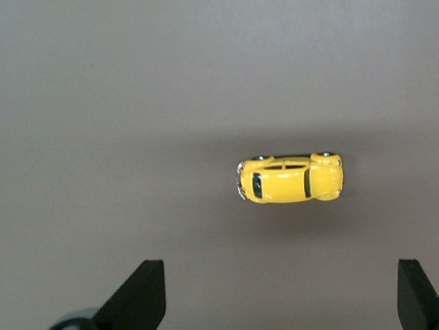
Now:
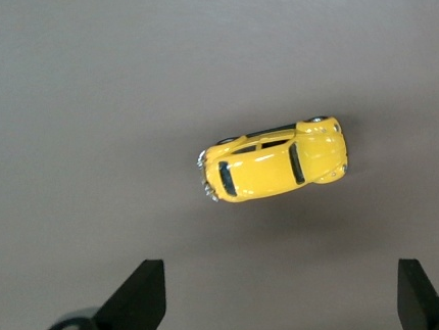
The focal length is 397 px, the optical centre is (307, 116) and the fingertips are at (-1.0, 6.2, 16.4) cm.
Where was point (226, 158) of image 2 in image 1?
[258, 171]
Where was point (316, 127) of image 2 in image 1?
[325, 160]
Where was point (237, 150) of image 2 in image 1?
[267, 167]
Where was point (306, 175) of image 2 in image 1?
[312, 192]
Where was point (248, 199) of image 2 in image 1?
[267, 202]
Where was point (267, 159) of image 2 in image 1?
[286, 177]
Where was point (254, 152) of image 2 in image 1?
[280, 170]
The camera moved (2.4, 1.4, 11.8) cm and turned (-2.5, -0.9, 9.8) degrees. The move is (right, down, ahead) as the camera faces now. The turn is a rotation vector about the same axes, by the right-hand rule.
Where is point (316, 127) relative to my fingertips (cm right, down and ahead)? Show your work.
Same point in image 1: (325, 160)
Lens distortion: small
Without the rotation = (325, 160) rotated by (2.5, 0.9, -9.8) degrees = (337, 138)
Parallax in x = 337 − 316 = 21 px
Pixels from centre = 337 − 307 = 30 px
Depth = (focal length × move right − pixels from centre × move ahead) ÷ parallax = (397 × 2.4 − 30 × 11.8) ÷ 21 = (952.8 − 354) ÷ 21 = 598.8 ÷ 21 = 28.5 cm
Right of the camera = (x − centre x) × depth ÷ focal length = (316 − 307) × 28.5 ÷ 397 = 0.6 cm
Down from the camera = (y − centre y) × depth ÷ focal length = (127 − 116) × 28.5 ÷ 397 = 0.8 cm
Offset = (right, down, depth) − fingertips = (0.6, 0.8, 28.5) − (-1.0, 6.2, 16.4) = (1.6, -5.4, 12.1) cm
Between the fingers? no
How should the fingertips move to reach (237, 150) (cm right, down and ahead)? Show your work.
Same point in image 1: (267, 167)
Lens distortion: small
Without the rotation = (267, 167) rotated by (2.5, 0.9, -9.8) degrees = (281, 155)
Parallax in x = 281 − 237 = 44 px
Pixels from centre = 281 − 307 = -26 px
Depth = (focal length × move right − pixels from centre × move ahead) ÷ parallax = (397 × 2.4 − (-26) × 11.8) ÷ 44 = (952.8 − (-306.8)) ÷ 44 = 1259.6 ÷ 44 = 28.6 cm
Right of the camera = (x − centre x) × depth ÷ focal length = (237 − 307) × 28.6 ÷ 397 = -5.0 cm
Down from the camera = (y − centre y) × depth ÷ focal length = (150 − 116) × 28.6 ÷ 397 = 2.4 cm
Offset = (right, down, depth) − fingertips = (-5.0, 2.4, 28.6) − (-1.0, 6.2, 16.4) = (-4.0, -3.8, 12.2) cm
Between the fingers? no
